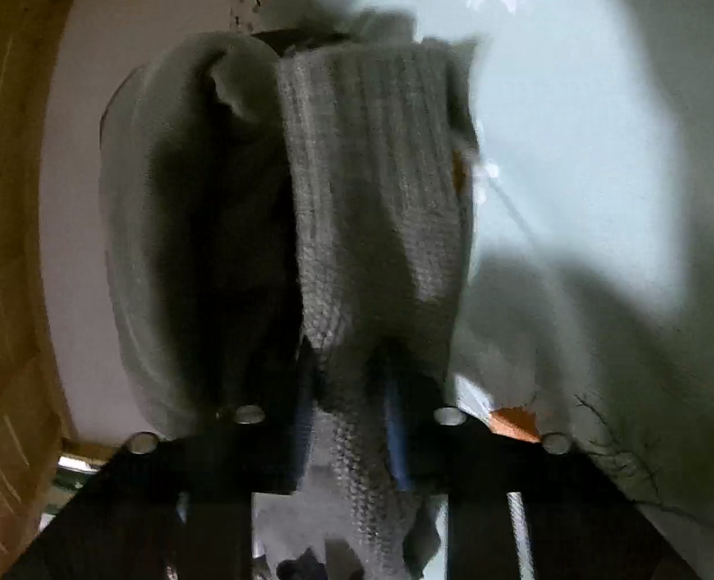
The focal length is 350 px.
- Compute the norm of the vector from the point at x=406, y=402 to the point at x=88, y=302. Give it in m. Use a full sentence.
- A straight line from the point at x=406, y=402 to the point at x=88, y=302 would be 1.427 m long.
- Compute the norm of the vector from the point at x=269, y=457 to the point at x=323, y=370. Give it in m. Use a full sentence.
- A straight line from the point at x=269, y=457 to the point at x=323, y=370 would be 0.044 m long.
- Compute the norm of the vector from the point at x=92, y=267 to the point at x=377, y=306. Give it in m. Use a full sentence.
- A straight line from the point at x=92, y=267 to the point at x=377, y=306 would be 1.338 m long.
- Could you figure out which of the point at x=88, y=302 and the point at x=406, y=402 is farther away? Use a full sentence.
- Given the point at x=88, y=302 and the point at x=406, y=402, the farther one from the lens is the point at x=88, y=302.
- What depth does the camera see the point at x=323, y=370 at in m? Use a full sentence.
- Relative to the camera, the point at x=323, y=370 sits at a depth of 0.111 m.
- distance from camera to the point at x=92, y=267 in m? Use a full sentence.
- The point at x=92, y=267 appears at a camera distance of 1.030 m.
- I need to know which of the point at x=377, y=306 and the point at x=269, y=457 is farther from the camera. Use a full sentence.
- From the camera's viewpoint, the farther of the point at x=377, y=306 and the point at x=269, y=457 is the point at x=377, y=306.
